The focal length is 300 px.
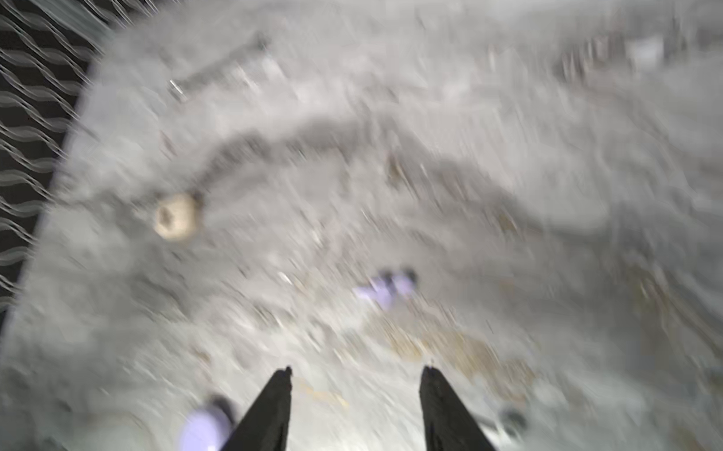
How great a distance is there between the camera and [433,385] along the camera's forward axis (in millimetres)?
88

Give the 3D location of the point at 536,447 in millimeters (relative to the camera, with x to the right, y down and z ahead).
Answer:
(106, 126, 185)

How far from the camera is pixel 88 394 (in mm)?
348

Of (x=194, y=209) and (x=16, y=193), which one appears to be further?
(x=16, y=193)

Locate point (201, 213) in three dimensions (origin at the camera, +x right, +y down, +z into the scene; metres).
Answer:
(-0.190, -0.013, 0.350)

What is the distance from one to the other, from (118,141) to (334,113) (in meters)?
0.40

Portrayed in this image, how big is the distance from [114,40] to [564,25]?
765mm

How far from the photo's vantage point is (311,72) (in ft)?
1.11

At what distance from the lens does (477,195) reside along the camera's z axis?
9.22 inches

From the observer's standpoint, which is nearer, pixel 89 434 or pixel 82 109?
pixel 89 434

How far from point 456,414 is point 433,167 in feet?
0.67

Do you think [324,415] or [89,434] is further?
[89,434]

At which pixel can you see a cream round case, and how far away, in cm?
(176, 216), 33.3 cm

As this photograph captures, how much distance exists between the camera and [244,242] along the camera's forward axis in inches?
12.36

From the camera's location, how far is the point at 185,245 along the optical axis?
34.8 centimetres

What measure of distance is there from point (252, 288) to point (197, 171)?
17.6 centimetres

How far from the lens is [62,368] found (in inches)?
14.91

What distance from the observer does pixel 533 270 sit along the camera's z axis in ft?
0.68

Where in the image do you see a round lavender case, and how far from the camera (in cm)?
(201,437), 25.3 cm
